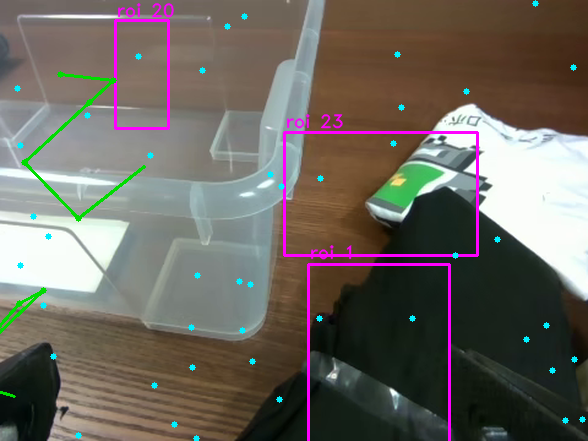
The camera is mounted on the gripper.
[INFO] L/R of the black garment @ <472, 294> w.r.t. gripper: right
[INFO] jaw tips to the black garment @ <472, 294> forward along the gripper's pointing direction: 8.2 centimeters
